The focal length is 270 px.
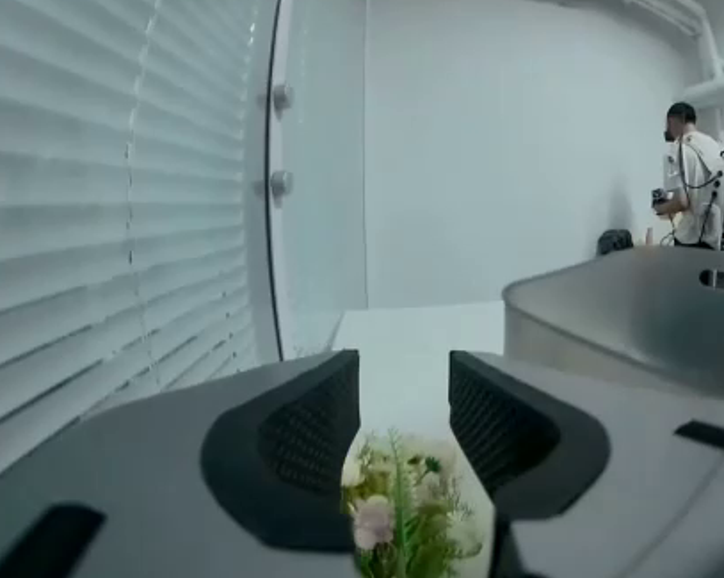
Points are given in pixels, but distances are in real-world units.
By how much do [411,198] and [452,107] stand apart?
2.108ft

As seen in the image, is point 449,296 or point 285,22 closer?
point 285,22

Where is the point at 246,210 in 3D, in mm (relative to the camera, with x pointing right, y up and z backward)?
(-137, 86, -297)

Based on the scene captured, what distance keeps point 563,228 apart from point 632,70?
5.268 ft

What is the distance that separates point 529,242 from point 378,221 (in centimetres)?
100.5

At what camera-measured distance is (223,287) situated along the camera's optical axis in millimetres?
273

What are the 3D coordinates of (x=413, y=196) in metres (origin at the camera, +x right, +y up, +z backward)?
(0.299, 0.542, -1.484)

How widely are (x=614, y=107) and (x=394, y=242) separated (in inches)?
78.93

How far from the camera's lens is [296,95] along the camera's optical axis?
36.9cm

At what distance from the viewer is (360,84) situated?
1082mm

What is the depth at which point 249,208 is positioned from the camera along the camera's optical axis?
0.301m

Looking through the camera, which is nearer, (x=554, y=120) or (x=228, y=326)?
(x=228, y=326)

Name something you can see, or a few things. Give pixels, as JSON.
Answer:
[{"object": "person", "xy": [694, 175]}, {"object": "flowers", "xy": [404, 530]}]

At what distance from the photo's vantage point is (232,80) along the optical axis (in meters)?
0.216

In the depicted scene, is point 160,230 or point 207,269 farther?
point 207,269

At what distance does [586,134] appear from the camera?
1.244 m

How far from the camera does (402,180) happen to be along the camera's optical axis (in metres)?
1.461

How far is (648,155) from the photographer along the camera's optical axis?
119.9 cm
